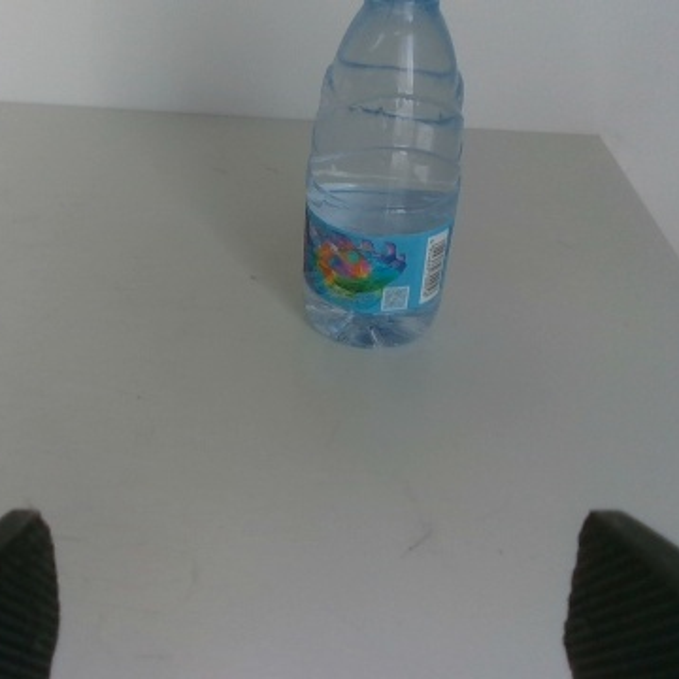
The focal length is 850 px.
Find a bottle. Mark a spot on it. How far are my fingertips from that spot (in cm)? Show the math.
Where the fingertips would meet: pixel (320, 565), depth ~ 11.9 cm
Bottle: pixel (383, 166), depth ~ 34.2 cm
Ahead = object depth - fingertip depth = 34.2 - 11.9 = 22.3 cm
Right of the fingertips ~ 3.8 cm
Down from the fingertips ~ -10.0 cm
Straight-line distance = sqrt(ahead**2 + right**2 + down**2) = sqrt(22.3**2 + 3.8**2 + (-10.0)**2) = 24.7 cm
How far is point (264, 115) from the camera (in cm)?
61.9
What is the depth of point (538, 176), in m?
0.553
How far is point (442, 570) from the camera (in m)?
0.290
